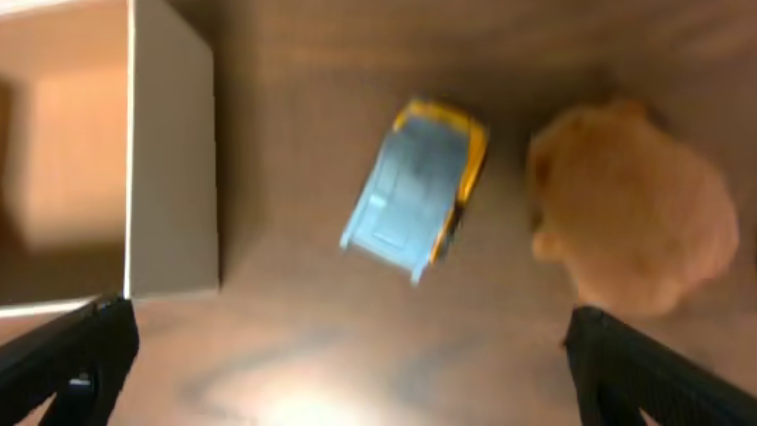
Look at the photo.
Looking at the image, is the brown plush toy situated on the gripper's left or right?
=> right
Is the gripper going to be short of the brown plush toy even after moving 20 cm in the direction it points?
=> No
